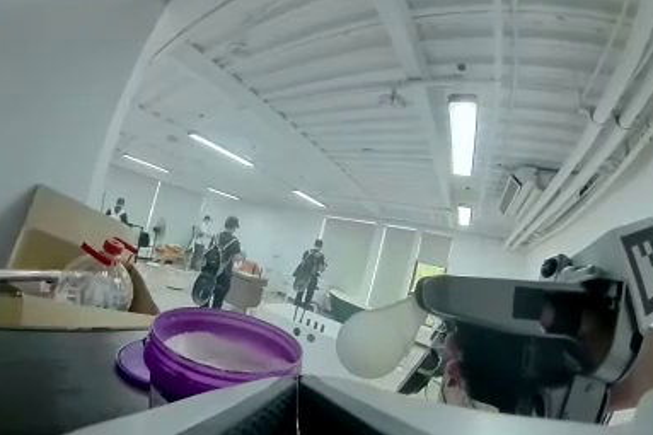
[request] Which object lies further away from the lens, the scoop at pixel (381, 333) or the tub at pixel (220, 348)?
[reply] The tub
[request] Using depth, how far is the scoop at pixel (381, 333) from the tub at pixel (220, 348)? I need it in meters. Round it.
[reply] 0.23 m
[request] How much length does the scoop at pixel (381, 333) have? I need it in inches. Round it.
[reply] 3 in
